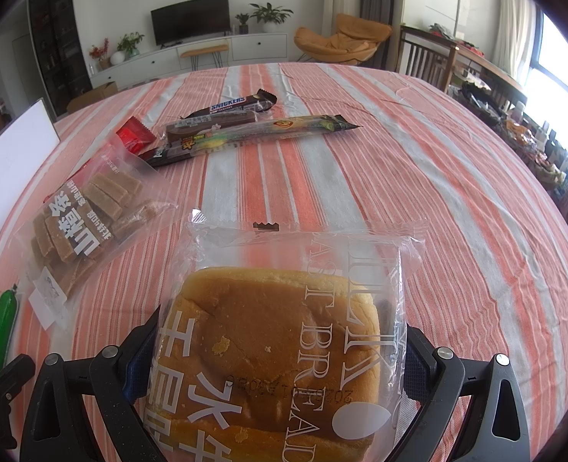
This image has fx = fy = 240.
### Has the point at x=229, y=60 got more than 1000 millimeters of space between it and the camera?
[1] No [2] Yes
2

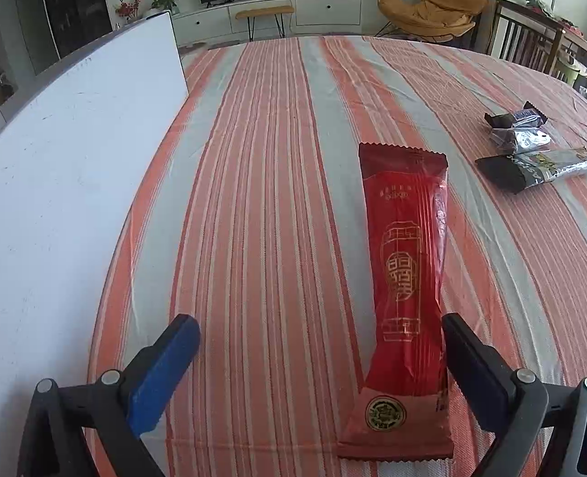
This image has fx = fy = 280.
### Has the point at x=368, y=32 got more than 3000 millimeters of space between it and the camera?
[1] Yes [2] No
2

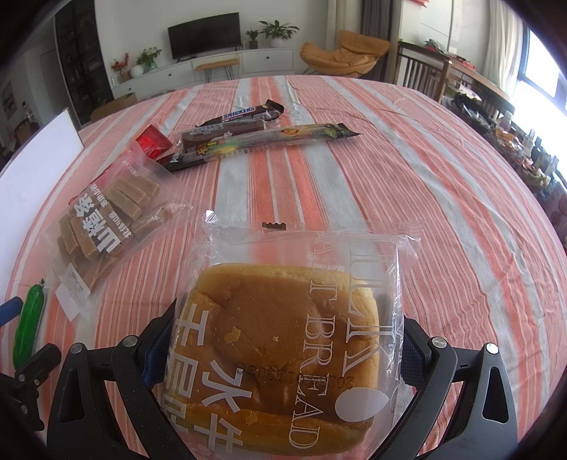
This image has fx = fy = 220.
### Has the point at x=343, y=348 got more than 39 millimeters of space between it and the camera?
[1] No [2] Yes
2

